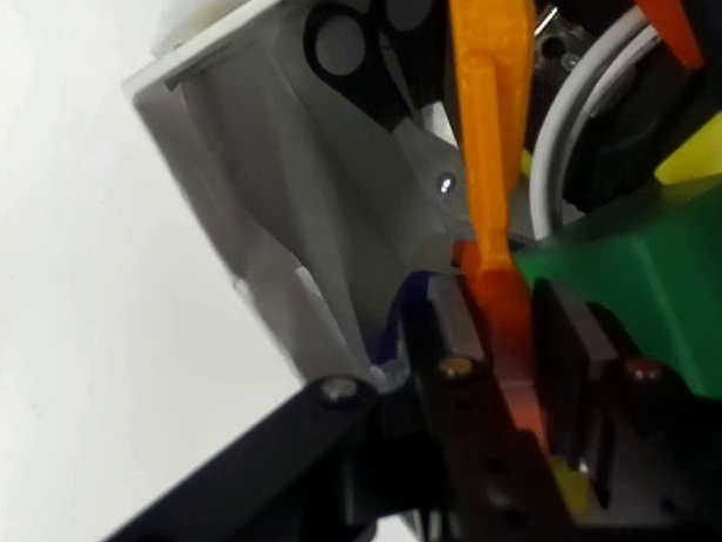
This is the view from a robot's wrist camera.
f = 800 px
Q1. For point (x=162, y=214) and point (x=361, y=374), whose distance to the camera is larger?
Options: point (x=361, y=374) | point (x=162, y=214)
A1. point (x=162, y=214)

Q2. How much distance separates the camera from point (x=365, y=190)?
Options: 0.29 m | 0.55 m
A2. 0.29 m

Q3. Which of these two is further from the camera: point (x=380, y=220), point (x=98, y=459)?
Options: point (x=98, y=459) | point (x=380, y=220)
A3. point (x=98, y=459)

Q4. Depth estimate for point (x=164, y=279), please.
Options: 0.33 m | 0.16 m | 0.08 m
A4. 0.33 m

Q5. How much distance separates the camera from point (x=97, y=68)?
Options: 0.53 m | 0.29 m
A5. 0.29 m

Q6. Please give distance of point (x=98, y=459) from point (x=361, y=374).
Options: 0.20 m | 0.39 m
A6. 0.20 m

